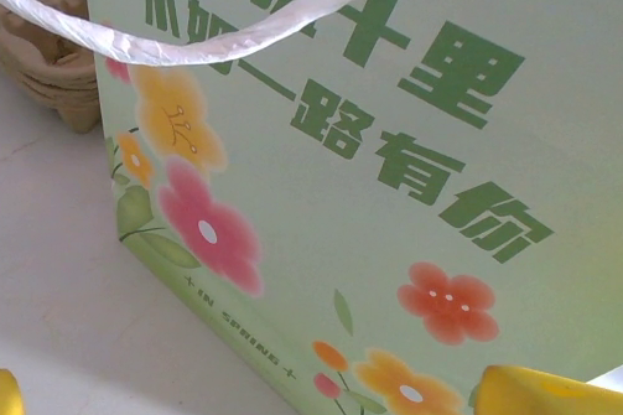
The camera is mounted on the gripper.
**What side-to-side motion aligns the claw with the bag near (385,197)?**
Right: 3.9 cm.

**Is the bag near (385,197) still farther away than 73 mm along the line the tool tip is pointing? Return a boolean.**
False

